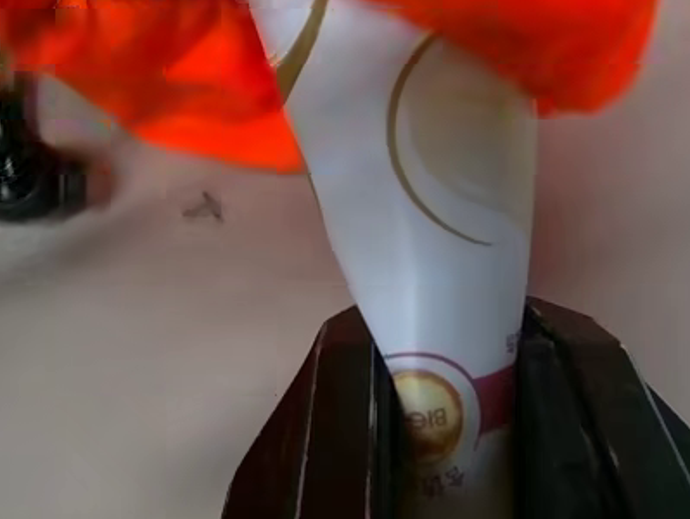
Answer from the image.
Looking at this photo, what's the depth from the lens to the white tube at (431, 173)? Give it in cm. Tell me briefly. Close to 6.9 centimetres.
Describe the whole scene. A white tube with gold curved lines and a dark red band is held between two dark gripper jaws. Bright orange material stretches across the top on both sides of the tube, and a blurry black object sits at the left edge. The background is a plain, pale surface with a small dark mark on it.
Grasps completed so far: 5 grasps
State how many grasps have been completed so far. 5 grasps have been completed so far.
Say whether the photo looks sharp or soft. The photo looks soft and somewhat blurry.
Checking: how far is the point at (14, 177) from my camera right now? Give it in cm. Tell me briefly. 13.6 centimetres.
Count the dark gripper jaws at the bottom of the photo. There are two dark gripper jaws.
